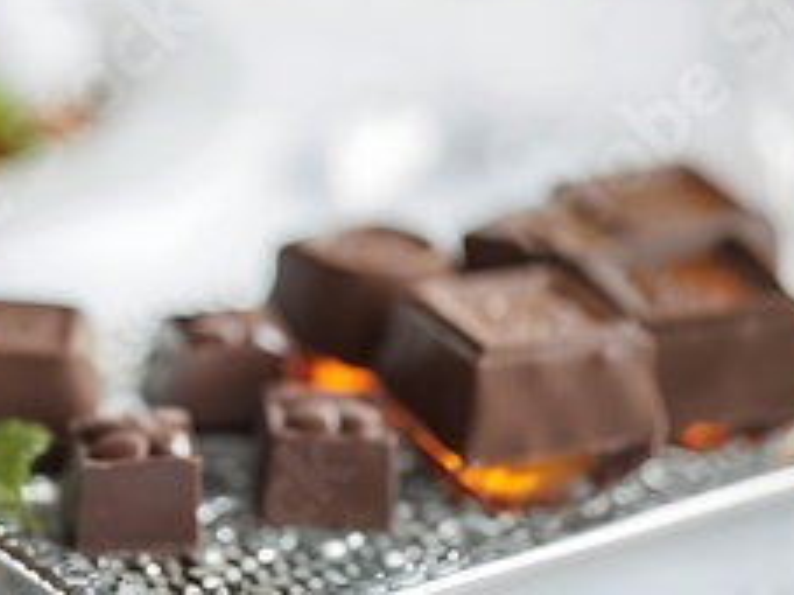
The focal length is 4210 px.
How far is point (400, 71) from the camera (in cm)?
86.1
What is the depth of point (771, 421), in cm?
69.6
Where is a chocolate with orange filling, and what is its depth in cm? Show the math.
Position in the image: (522, 383)
Edges: (390, 330), (662, 439)
Size in pixels = sqrt((662 - 390)^2 + (439 - 330)^2) = 293 px
True size ≈ 4.7 cm
Depth = focal length * true size / size in pixels = 4210 * 4.7 / 293 = 67.5 cm
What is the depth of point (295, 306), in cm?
71.2
